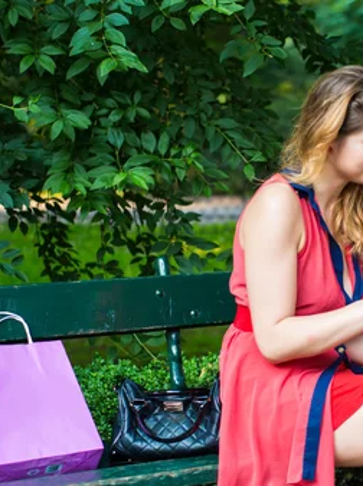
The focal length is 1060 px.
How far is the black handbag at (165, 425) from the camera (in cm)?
316.8
